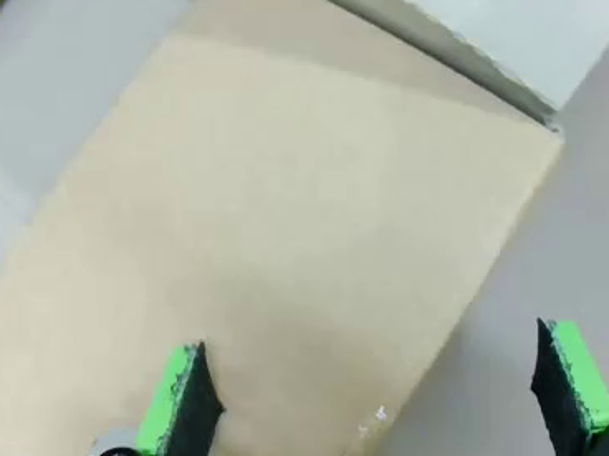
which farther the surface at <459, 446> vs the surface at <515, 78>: The surface at <459, 446>
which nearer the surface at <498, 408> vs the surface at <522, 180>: The surface at <522, 180>
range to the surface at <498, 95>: 15.7 centimetres
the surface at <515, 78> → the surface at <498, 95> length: 1.1 centimetres
